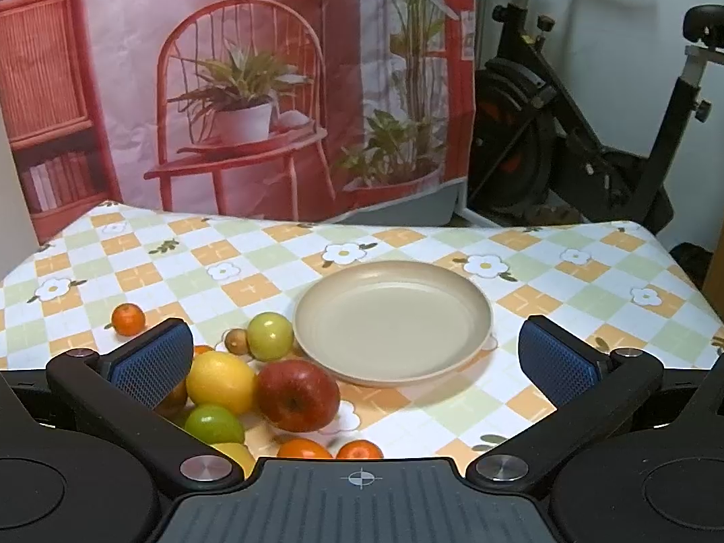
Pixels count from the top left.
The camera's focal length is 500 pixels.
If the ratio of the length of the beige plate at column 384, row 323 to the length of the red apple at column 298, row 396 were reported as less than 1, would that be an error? yes
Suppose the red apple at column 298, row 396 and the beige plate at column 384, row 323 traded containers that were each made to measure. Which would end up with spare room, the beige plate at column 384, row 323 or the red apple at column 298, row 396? the red apple
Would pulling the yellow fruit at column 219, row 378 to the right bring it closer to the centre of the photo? yes
